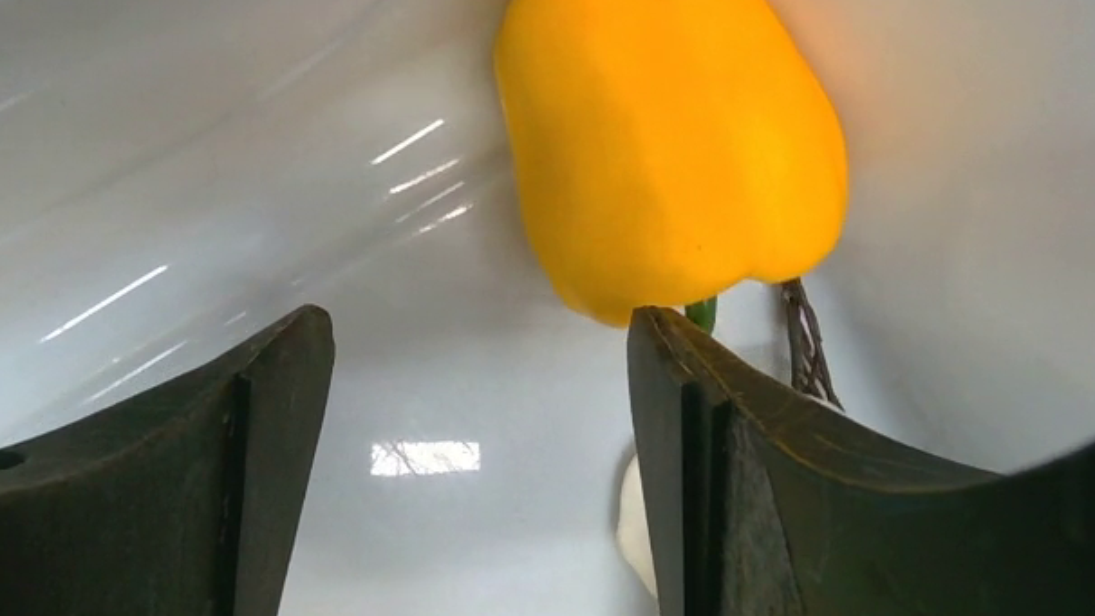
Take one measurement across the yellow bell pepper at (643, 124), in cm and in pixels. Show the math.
Real size: about 7.0 cm
Edge pixels: (513, 161), (816, 76)
Size in the image = sqrt((816 - 513)^2 + (161 - 76)^2) = 315 px
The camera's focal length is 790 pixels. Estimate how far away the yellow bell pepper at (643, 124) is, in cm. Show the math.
Depth = focal length * real size / size in the image = 790 * 7.0 / 315 = 17.6 cm
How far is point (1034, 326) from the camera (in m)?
0.164
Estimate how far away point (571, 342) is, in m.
0.217
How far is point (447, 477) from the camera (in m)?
0.212
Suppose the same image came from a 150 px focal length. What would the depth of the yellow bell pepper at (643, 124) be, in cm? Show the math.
Depth = focal length * real size / size in the image = 150 * 7.0 / 315 = 3.3 cm
